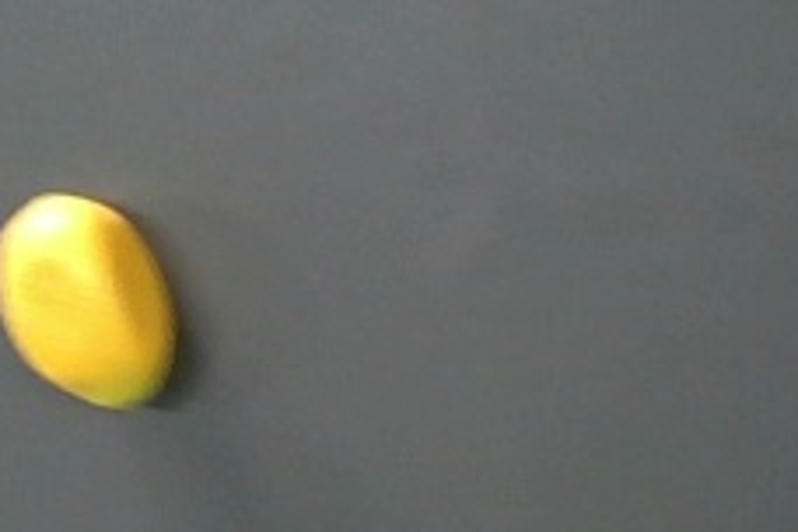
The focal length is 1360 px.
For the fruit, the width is 6.1 centimeters.
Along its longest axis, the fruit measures 8.6 centimeters.
